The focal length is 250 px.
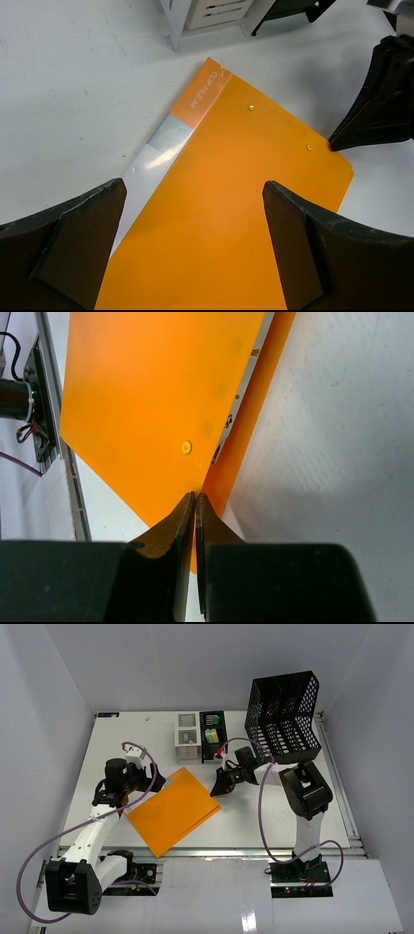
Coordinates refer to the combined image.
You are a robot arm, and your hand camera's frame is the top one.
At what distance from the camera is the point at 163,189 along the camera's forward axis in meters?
0.268

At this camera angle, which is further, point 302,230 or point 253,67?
point 253,67

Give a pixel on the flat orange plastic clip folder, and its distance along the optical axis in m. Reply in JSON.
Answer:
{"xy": [233, 214], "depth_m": 0.281}

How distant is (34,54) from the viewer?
0.268 meters

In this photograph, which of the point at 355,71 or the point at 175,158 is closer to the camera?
the point at 175,158

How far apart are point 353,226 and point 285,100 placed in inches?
11.08

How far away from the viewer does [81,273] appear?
0.099m

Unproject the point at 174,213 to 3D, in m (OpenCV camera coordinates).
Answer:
(-0.029, 0.058, 0.268)

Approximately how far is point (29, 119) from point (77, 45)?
9.7 cm

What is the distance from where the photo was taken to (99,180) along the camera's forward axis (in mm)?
266

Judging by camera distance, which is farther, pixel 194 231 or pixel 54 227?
pixel 194 231

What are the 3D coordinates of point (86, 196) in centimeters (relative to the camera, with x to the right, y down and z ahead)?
(-5.1, 1.7, 11.3)

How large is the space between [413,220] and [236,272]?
11.04 inches

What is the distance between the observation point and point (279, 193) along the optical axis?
0.393ft

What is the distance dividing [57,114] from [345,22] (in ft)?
1.391

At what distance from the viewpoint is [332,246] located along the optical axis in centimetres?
7.0

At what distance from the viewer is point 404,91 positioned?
0.254m

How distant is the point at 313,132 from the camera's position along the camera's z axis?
0.312m
